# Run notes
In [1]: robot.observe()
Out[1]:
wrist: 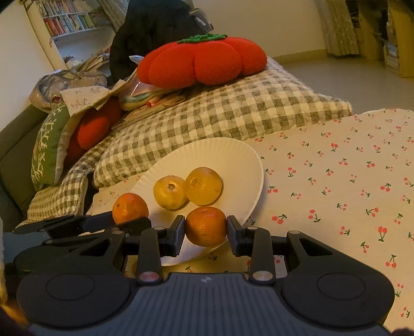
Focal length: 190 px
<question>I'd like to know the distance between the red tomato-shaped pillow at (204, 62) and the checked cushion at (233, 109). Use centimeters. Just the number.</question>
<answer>14.5</answer>
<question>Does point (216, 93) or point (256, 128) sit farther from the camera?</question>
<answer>point (216, 93)</answer>
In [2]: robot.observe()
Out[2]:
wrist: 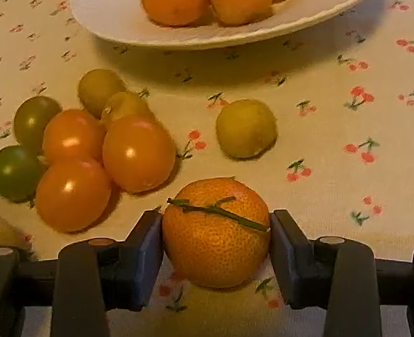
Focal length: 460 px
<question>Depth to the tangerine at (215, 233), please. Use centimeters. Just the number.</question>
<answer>13.1</answer>
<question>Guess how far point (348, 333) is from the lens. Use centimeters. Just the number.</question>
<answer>6.6</answer>
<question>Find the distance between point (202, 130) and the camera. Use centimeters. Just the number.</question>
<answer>22.9</answer>
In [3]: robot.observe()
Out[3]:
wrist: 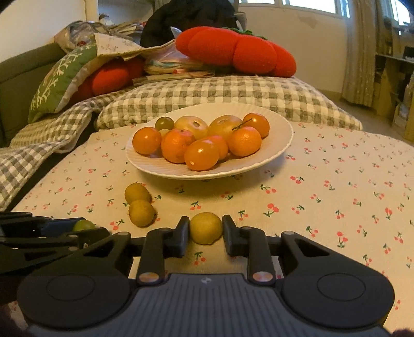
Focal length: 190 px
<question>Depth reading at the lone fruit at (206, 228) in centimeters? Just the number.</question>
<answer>14.4</answer>
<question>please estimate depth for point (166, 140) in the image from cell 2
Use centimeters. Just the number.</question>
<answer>20.0</answer>
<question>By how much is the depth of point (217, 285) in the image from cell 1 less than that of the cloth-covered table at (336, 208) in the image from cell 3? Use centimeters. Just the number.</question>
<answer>11.4</answer>
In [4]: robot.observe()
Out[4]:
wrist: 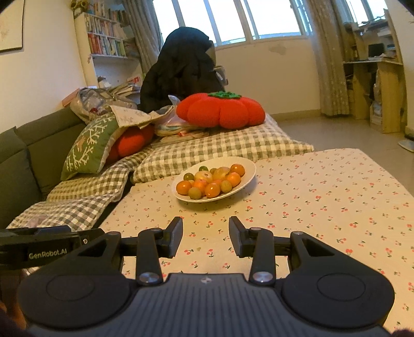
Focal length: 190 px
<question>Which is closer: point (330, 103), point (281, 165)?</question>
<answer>point (281, 165)</answer>
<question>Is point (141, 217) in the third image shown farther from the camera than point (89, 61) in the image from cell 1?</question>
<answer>no</answer>
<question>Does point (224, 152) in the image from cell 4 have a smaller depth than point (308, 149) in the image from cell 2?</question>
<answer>no</answer>
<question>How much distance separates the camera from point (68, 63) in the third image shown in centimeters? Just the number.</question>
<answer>38.7</answer>
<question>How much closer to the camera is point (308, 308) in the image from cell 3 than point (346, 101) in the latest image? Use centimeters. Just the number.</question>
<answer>168.3</answer>
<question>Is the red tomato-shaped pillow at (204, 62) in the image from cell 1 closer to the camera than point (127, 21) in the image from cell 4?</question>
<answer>yes</answer>
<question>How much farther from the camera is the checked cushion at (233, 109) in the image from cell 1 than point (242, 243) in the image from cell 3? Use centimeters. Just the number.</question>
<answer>24.0</answer>
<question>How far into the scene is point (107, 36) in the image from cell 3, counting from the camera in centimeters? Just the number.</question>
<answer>47.1</answer>
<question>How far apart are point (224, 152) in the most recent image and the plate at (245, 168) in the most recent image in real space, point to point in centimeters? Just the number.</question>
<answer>14.0</answer>
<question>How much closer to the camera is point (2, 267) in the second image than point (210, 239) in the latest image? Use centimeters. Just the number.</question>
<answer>25.4</answer>
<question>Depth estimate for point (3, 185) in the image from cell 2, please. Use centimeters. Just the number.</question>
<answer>21.0</answer>
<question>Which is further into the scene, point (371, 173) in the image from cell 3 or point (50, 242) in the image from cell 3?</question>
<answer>point (371, 173) in the image from cell 3</answer>
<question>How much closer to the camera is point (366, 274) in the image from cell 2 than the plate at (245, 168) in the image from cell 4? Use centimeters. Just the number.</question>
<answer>39.0</answer>
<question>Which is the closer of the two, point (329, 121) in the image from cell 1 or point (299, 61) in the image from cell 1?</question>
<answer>point (329, 121) in the image from cell 1</answer>
